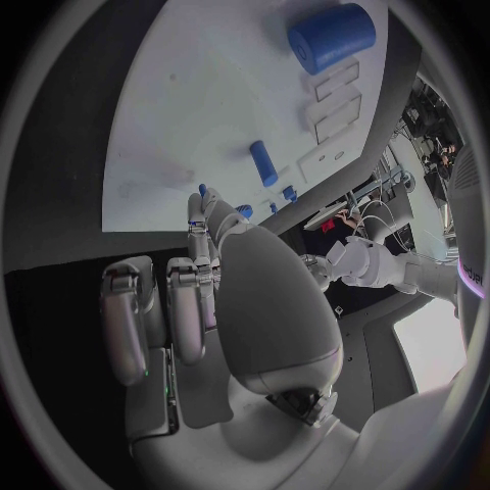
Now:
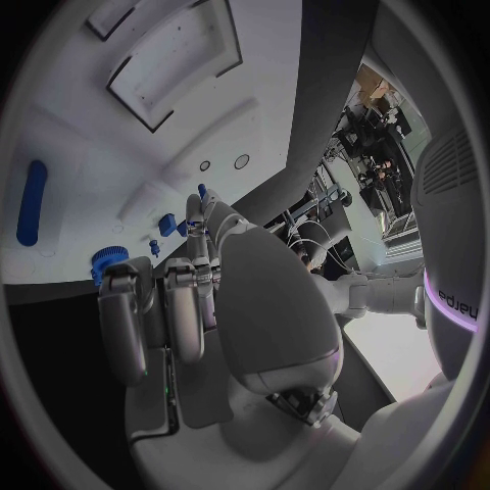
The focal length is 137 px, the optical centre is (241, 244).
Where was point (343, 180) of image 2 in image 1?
[406, 161]
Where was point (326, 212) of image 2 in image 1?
[389, 195]
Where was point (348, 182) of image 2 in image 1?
[412, 163]
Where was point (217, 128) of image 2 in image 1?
[334, 137]
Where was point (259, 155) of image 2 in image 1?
[348, 150]
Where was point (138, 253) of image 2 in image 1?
[254, 213]
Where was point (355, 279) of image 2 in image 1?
[411, 258]
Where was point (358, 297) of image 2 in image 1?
[411, 274]
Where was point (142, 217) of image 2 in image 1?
[276, 185]
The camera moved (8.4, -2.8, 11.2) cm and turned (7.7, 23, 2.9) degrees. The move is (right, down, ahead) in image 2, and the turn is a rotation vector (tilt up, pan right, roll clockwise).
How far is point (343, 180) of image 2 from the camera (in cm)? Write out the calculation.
Match in image 1: (406, 161)
Lens distortion: too large to triangulate
Estimated depth: about 240.3 cm
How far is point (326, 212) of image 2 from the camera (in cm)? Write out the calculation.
Match in image 1: (389, 195)
Lens distortion: too large to triangulate
Estimated depth: about 130.8 cm
